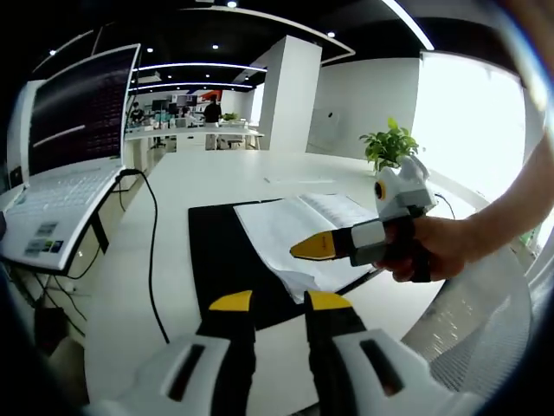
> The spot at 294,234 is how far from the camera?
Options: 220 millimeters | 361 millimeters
361 millimeters
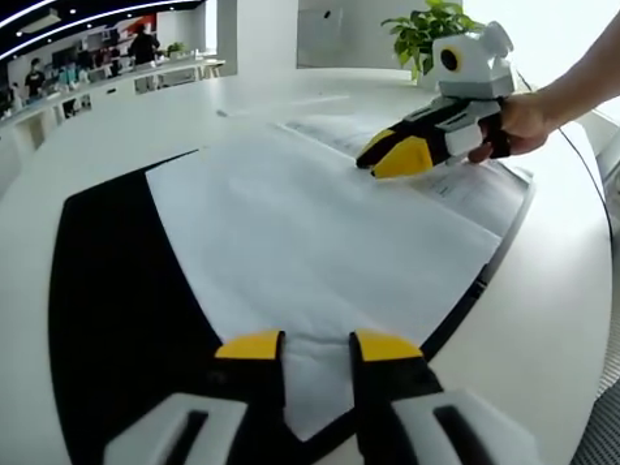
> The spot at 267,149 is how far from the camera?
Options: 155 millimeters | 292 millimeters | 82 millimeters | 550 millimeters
292 millimeters
